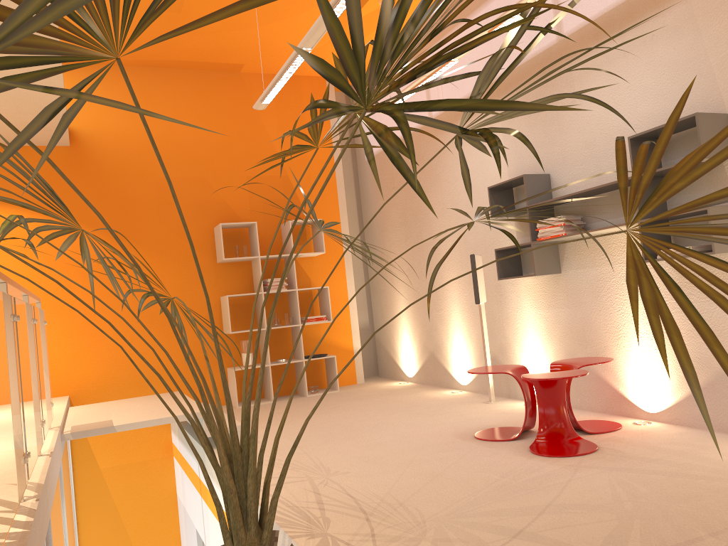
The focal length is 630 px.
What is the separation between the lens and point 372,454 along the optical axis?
4.11 metres

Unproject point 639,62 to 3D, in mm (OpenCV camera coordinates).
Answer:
(1795, -1373, 4107)

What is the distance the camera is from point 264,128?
7.54 metres

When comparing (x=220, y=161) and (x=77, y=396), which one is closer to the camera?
(x=77, y=396)

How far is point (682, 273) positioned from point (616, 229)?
3.00 meters

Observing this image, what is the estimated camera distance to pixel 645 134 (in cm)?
382

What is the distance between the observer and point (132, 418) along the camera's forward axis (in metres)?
4.76

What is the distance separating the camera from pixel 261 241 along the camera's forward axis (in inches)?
292

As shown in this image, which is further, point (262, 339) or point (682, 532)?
point (262, 339)

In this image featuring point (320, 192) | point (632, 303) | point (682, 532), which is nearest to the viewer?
point (632, 303)

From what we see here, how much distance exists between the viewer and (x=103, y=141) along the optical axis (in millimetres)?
6796

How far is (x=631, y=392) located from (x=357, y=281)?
4524mm

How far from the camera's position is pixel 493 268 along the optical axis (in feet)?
18.8

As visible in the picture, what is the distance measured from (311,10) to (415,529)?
5.03 meters

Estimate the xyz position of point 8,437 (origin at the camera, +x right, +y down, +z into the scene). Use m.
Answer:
(-1.15, 0.53, 2.04)

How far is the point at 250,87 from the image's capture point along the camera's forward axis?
296 inches

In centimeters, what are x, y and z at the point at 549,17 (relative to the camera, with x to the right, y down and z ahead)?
(142, -196, 483)

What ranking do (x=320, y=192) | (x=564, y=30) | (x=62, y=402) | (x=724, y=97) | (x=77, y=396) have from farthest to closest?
(x=77, y=396) > (x=62, y=402) > (x=564, y=30) > (x=724, y=97) > (x=320, y=192)

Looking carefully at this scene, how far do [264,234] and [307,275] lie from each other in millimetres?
715

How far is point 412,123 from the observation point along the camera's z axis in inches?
271

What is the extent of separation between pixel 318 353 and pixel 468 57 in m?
3.75

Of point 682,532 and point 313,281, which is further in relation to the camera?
point 313,281

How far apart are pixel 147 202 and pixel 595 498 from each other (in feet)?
18.4
